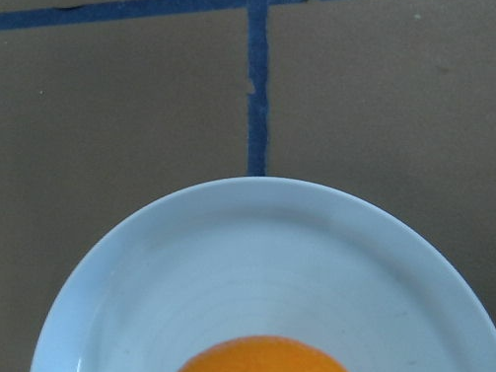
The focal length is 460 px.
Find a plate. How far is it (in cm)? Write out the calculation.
Position in the image: (234, 258)
Edges: (49, 311), (485, 311)
Size in the image = 485 − 49 = 436 px
True size ≈ 17.0 cm
Depth = focal length × true size ÷ size in the image = 460 × 17.0 ÷ 436 = 17.9 cm
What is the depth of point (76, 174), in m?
0.222
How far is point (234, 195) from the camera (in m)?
0.189
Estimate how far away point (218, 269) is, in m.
0.198
